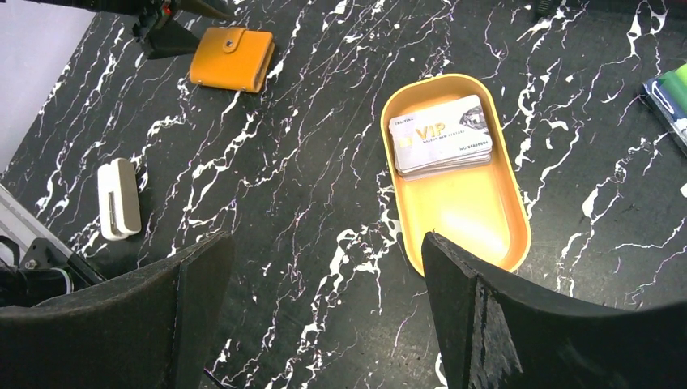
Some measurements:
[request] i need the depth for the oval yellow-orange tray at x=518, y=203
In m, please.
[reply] 0.290 m
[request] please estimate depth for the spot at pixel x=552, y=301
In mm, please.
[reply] 71 mm
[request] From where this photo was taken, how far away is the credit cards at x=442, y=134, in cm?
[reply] 32.9 cm
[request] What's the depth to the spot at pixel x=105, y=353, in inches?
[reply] 2.7 in
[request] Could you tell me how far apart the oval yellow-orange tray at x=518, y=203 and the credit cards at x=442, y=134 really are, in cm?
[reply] 9.2 cm
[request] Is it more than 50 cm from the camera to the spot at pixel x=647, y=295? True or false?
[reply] False
